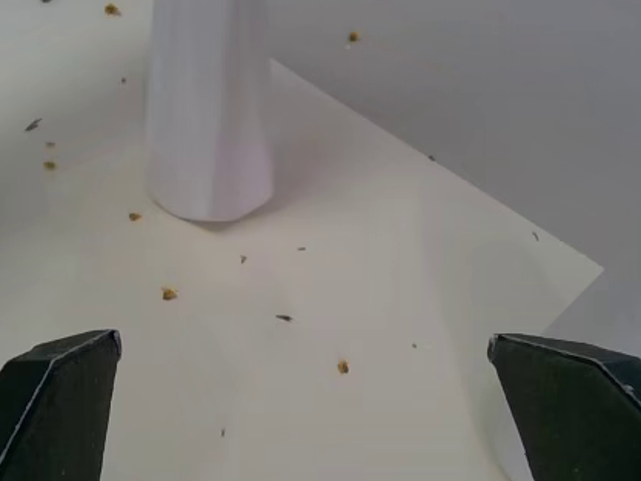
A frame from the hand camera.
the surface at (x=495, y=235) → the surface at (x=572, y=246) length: 0.047 m
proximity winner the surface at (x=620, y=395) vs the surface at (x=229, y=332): The surface at (x=620, y=395)
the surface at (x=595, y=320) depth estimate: 0.219 m
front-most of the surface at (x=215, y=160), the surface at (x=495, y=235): The surface at (x=215, y=160)
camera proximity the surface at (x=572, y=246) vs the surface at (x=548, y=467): The surface at (x=548, y=467)
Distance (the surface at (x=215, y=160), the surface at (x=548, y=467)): 0.248 m
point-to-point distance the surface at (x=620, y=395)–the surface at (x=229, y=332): 0.233 m
